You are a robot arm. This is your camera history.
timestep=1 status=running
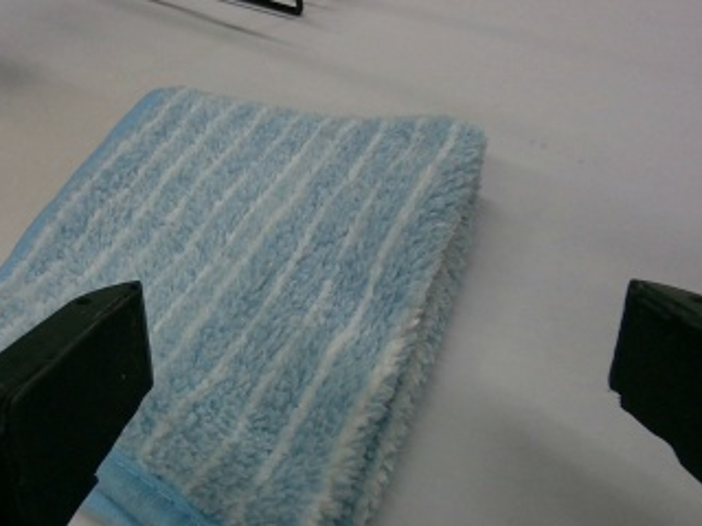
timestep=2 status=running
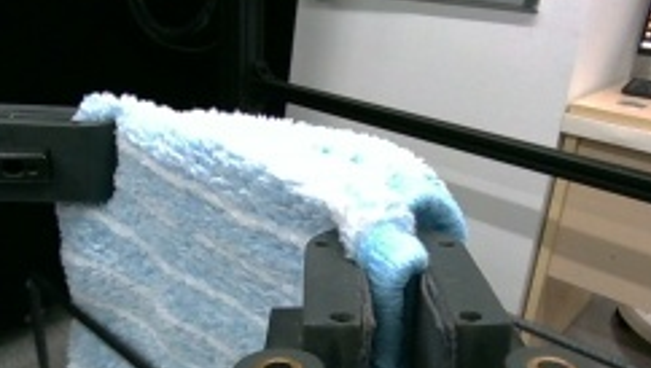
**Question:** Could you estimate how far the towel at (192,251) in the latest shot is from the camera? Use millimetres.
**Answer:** 163 millimeters

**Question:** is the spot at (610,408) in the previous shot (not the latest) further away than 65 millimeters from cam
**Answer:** Yes

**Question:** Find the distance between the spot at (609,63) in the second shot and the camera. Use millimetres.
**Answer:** 1383 millimeters

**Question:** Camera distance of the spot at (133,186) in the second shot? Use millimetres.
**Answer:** 174 millimeters

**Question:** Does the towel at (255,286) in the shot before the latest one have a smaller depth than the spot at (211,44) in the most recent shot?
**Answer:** Yes

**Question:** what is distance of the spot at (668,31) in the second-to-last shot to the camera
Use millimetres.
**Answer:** 221 millimeters

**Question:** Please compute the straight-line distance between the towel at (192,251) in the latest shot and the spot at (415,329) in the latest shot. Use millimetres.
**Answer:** 89 millimeters

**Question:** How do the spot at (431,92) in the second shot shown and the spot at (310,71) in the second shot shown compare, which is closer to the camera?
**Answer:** The spot at (431,92) in the second shot shown

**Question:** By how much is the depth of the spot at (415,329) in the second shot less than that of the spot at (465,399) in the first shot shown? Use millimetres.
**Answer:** 45 millimeters

